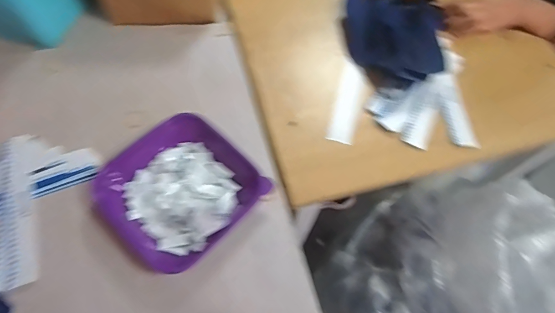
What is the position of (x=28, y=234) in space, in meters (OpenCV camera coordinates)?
(-0.328, 0.102, 0.463)

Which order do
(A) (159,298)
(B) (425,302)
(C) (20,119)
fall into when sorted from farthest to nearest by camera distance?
(B) (425,302) > (C) (20,119) > (A) (159,298)

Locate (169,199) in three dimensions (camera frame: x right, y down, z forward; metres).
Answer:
(-0.145, 0.058, 0.474)

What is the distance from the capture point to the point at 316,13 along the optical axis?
71.2cm

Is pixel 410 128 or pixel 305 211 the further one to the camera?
pixel 410 128

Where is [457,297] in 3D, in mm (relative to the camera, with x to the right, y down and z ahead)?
(316, 247, 617)

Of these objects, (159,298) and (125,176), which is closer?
(159,298)

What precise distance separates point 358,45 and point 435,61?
13.8 centimetres

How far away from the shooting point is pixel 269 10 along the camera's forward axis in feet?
2.351

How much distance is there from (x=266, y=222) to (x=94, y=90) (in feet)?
1.180

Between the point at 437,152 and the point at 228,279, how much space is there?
0.377 metres

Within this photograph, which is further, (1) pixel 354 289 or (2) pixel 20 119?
(1) pixel 354 289

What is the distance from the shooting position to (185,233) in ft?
1.518

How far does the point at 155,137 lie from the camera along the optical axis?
0.502 metres

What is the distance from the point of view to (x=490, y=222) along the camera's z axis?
627 millimetres

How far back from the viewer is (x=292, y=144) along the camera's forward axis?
1.836ft

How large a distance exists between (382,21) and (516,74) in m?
0.268

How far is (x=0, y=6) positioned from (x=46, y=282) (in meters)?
0.421

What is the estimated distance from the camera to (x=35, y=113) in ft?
1.804

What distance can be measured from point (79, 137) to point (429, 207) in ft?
2.453

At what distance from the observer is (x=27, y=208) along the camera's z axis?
0.480m

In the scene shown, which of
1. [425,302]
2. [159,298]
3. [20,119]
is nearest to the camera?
[159,298]

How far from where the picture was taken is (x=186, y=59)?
2.024 ft
